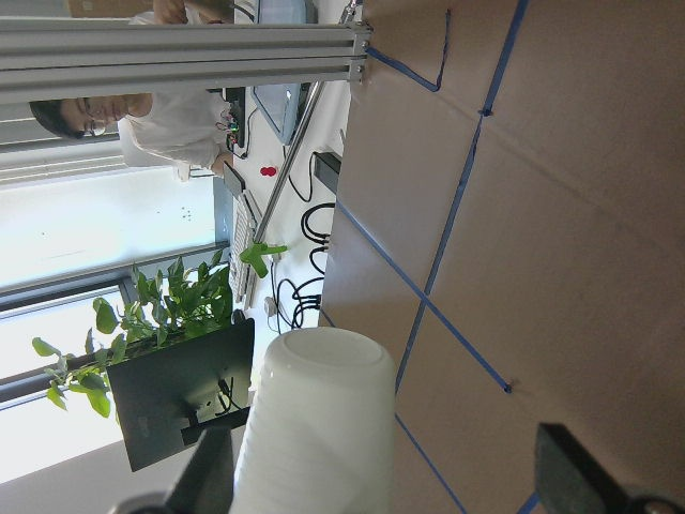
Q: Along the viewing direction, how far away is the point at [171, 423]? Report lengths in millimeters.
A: About 1187 mm from the camera.
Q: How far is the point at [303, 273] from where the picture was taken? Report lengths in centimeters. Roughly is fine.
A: It's roughly 116 cm from the lens.
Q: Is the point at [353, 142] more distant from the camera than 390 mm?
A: Yep.
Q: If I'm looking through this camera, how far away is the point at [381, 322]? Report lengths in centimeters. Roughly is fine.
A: Close to 76 cm.
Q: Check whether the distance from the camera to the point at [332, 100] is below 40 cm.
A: Nope.
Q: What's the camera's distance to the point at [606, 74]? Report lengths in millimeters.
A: 376 mm or so.
